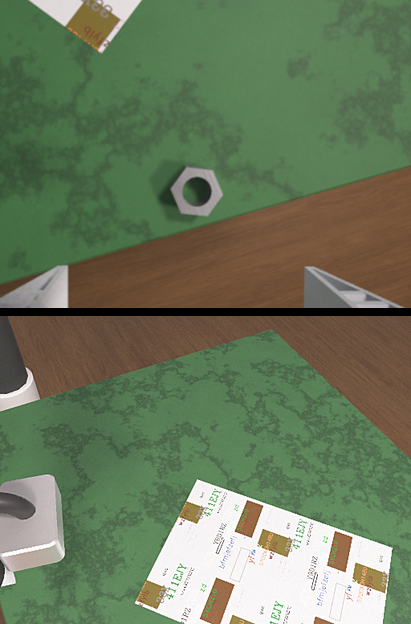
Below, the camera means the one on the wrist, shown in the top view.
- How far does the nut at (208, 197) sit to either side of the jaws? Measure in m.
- Right 0.025 metres.
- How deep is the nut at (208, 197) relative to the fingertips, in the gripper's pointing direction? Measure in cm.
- 11.6 centimetres.
